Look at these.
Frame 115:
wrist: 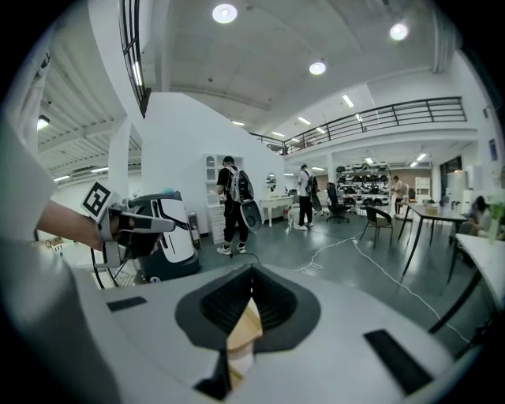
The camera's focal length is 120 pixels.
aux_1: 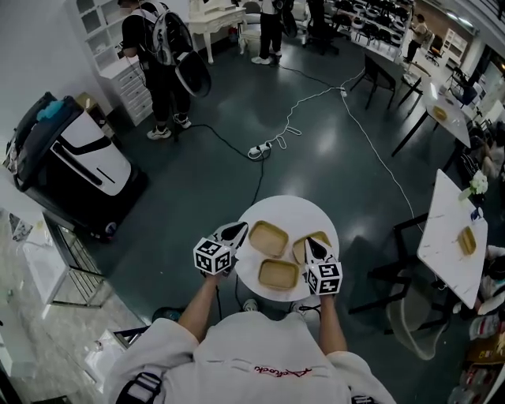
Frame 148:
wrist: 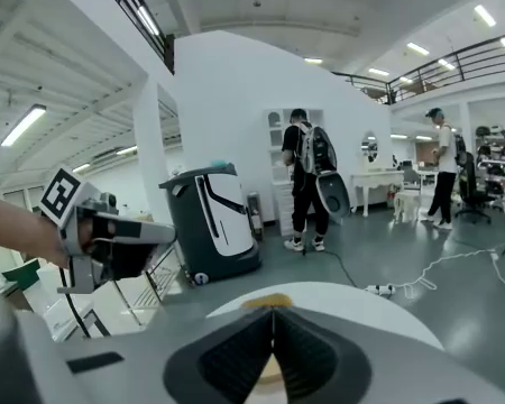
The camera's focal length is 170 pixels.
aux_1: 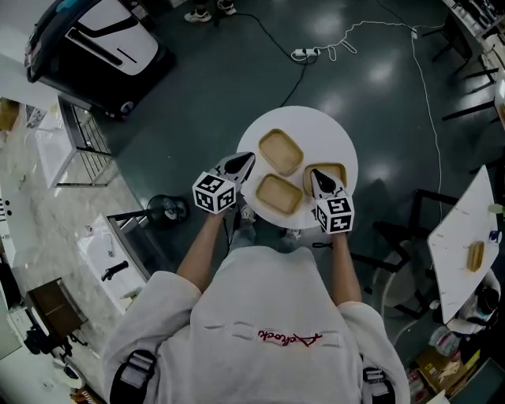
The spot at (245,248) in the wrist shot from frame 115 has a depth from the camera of 2.04m.
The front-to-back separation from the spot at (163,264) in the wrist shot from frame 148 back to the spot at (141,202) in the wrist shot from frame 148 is 3.02m.
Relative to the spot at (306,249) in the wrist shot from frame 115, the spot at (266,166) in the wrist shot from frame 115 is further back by 1.57m.
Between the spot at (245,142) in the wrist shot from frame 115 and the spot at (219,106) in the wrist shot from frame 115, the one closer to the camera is the spot at (245,142) in the wrist shot from frame 115.
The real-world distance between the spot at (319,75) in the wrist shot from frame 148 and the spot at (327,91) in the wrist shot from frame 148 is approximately 0.31m.
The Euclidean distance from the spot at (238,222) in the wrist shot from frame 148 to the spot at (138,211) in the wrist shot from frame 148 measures 5.11m.
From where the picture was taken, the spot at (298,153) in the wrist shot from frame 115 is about 4.93m away.
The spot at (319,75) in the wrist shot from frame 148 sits 2.44m from the camera.
